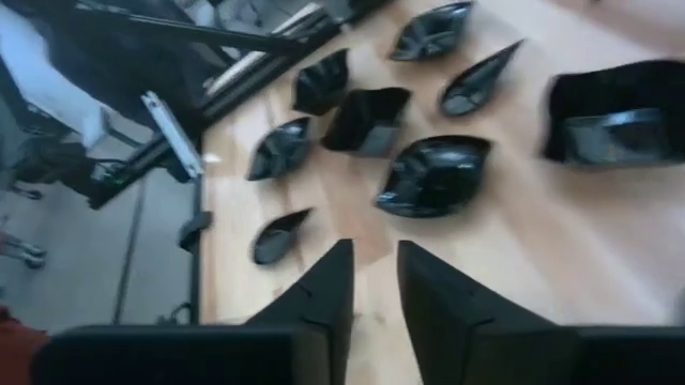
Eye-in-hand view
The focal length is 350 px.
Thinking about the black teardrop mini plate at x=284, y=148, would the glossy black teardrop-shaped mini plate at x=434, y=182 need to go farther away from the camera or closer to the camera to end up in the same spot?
Farther.
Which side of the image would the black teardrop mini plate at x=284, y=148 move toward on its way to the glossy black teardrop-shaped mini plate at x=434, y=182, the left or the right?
Right.
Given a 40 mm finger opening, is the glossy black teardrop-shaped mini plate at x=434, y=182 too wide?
Yep.
